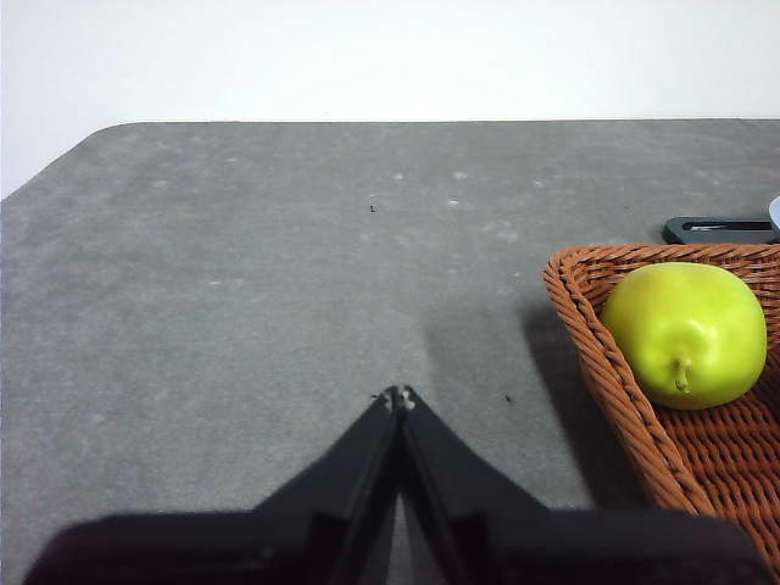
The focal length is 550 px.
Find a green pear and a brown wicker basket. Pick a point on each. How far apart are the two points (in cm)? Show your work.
Green pear: pixel (687, 334), depth ≈ 23.7 cm
Brown wicker basket: pixel (611, 354), depth ≈ 24.4 cm
Offset in the image plane ≈ 3.1 cm
Depth offset = 24.4 - 23.7 = 0.7 cm
Distance = √(offset in the image plane² + depth offset²) = √(3.1² + 0.7²) = 3.2 cm
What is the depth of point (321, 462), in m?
0.093
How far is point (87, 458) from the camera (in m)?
0.264
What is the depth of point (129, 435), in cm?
27.7
